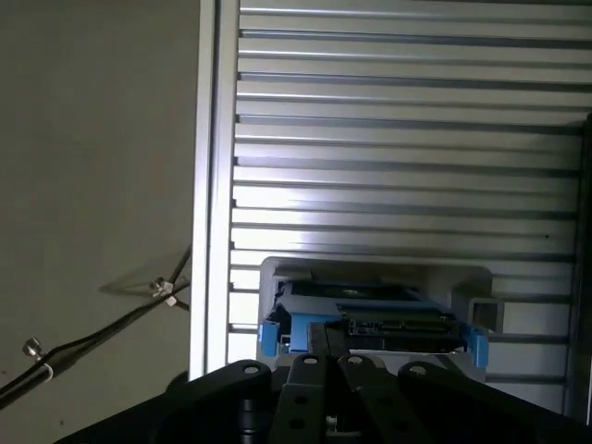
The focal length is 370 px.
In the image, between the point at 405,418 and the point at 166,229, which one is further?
the point at 166,229

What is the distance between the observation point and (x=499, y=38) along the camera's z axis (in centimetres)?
33.7

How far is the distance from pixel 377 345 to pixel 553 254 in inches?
9.98

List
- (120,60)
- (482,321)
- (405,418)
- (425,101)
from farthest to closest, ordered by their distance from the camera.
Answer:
(120,60)
(425,101)
(482,321)
(405,418)

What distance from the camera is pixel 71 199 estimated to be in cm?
117.1

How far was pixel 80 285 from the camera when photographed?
1182mm

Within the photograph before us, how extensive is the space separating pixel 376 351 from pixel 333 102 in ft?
0.776

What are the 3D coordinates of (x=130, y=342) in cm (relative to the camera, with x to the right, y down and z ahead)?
(-54.2, 38.0, 119.8)

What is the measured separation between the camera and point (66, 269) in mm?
1181

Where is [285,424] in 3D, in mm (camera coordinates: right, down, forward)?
(-2, 42, 78)

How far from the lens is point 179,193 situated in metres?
1.163

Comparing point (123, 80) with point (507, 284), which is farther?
point (123, 80)

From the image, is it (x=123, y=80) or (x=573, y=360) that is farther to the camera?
(x=123, y=80)

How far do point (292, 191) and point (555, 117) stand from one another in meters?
0.254

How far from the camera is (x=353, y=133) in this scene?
34.3 centimetres

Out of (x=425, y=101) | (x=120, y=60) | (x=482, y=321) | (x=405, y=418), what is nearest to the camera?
(x=405, y=418)

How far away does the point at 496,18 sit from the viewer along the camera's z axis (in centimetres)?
33.7

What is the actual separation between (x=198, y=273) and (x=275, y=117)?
16.5 cm

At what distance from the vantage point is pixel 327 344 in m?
0.137

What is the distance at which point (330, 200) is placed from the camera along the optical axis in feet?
1.133

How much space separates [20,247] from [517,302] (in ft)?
4.550

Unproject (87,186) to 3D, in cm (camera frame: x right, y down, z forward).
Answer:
(-66.9, -13.1, 116.9)

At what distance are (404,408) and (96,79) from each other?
1.362m
